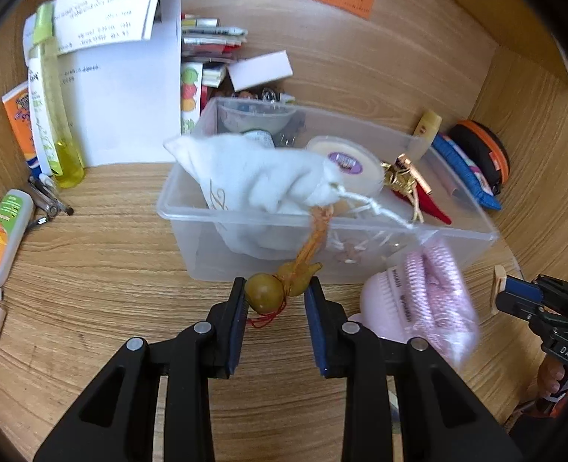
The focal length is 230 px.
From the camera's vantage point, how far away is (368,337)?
7.2cm

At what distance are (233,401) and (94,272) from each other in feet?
0.456

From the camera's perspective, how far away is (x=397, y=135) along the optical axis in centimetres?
23.6

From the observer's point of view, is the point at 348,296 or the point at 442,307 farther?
the point at 348,296

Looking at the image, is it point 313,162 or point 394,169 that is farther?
point 394,169

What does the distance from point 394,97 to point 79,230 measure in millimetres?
491

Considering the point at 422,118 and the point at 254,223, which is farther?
the point at 422,118

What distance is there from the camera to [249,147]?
106 mm

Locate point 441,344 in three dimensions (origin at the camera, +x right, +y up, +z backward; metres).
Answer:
(0.074, -0.053, -0.080)

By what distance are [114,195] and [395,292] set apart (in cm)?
25.5

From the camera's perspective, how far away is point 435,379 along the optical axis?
5.0 centimetres

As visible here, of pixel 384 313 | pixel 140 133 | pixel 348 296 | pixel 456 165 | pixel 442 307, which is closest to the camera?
pixel 442 307

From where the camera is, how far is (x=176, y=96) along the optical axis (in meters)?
0.180

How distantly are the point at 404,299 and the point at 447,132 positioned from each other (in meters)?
0.478

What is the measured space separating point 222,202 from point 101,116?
20.8 cm

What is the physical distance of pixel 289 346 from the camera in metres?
0.138

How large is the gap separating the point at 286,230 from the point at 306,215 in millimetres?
13

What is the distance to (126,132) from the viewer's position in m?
0.192

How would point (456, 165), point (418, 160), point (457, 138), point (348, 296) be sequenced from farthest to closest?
point (457, 138), point (456, 165), point (418, 160), point (348, 296)

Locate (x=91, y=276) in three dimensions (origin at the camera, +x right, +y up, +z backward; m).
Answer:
(-0.149, -0.037, -0.130)

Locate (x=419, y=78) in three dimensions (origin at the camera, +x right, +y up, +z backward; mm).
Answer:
(250, 276, -297)

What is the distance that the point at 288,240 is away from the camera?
0.392 ft

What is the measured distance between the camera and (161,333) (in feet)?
0.404
